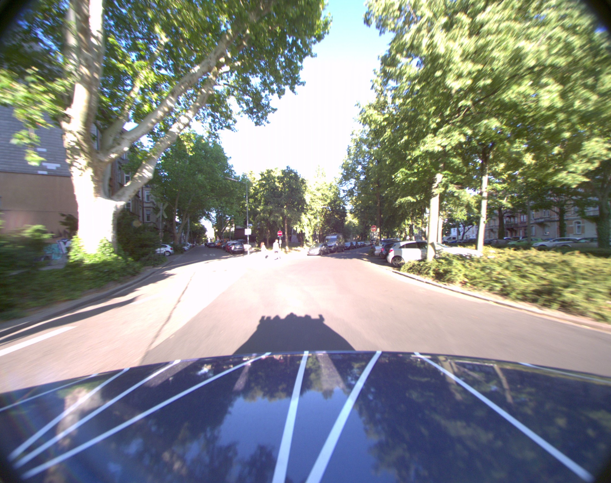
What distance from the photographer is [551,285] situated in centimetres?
490

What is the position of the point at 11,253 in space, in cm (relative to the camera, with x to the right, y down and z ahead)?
(-619, 20, 450)

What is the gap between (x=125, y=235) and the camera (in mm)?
12839

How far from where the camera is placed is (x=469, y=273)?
6.75 m

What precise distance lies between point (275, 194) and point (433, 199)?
2287cm

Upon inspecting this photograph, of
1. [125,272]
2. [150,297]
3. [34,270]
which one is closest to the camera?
[34,270]

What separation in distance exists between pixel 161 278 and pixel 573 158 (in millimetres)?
16384

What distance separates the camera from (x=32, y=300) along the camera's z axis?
532 centimetres

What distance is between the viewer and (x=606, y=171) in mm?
19185

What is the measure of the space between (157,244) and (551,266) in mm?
19558

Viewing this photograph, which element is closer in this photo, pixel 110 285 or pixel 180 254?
pixel 110 285

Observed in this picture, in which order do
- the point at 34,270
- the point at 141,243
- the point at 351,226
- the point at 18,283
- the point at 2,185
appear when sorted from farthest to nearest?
1. the point at 351,226
2. the point at 2,185
3. the point at 141,243
4. the point at 34,270
5. the point at 18,283

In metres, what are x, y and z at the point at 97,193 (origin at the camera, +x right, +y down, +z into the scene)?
(-7.98, -1.92, 8.18)

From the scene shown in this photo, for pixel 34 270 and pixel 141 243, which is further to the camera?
pixel 141 243

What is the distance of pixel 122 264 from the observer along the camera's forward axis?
870 cm

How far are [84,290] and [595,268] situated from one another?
14.4 meters

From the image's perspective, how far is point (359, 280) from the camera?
8348 mm

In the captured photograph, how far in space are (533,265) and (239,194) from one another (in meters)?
34.5

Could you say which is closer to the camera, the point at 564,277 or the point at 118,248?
the point at 564,277

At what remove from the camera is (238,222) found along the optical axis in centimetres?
5540

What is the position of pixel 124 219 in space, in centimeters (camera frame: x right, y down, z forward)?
(-1088, -143, 1282)

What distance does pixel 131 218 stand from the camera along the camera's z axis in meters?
12.9

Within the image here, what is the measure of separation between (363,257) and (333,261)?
12.6ft
